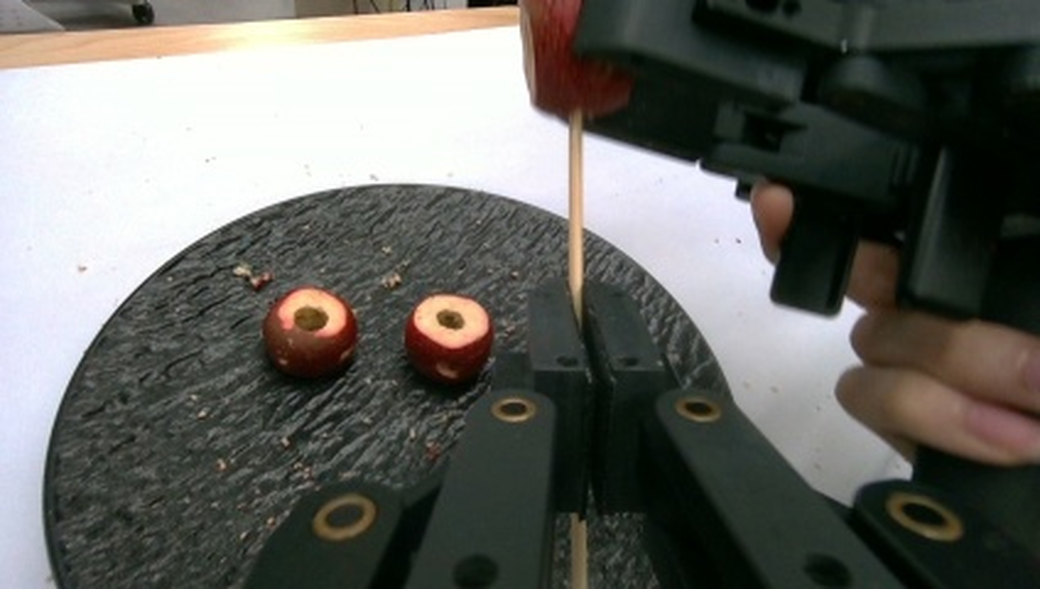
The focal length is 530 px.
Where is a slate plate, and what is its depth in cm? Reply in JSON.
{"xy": [148, 406], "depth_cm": 15.2}
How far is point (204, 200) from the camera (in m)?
0.243
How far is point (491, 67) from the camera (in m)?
0.411
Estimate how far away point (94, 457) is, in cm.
13.6
